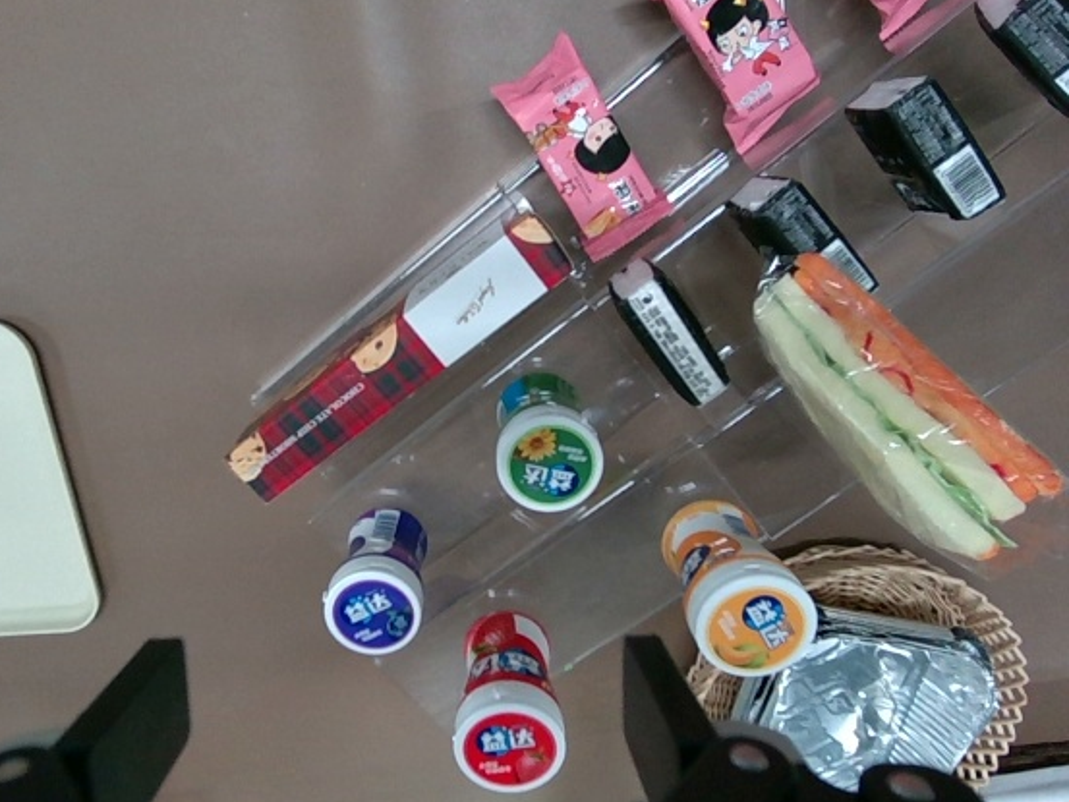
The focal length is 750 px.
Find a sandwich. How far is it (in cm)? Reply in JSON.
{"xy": [934, 453], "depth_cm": 30.9}
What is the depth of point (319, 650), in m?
0.624
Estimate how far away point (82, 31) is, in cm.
49.2
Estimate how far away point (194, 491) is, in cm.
58.7
